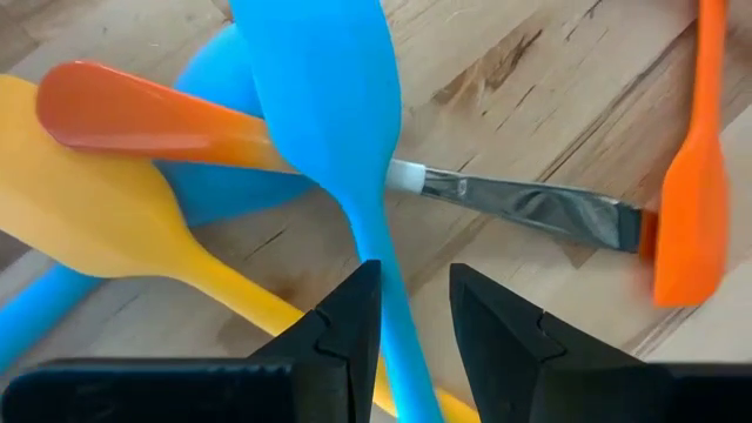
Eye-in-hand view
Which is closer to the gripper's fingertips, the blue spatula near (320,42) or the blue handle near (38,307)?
blue spatula
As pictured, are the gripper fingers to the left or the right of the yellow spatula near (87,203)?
right
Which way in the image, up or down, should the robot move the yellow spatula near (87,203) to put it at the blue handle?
down
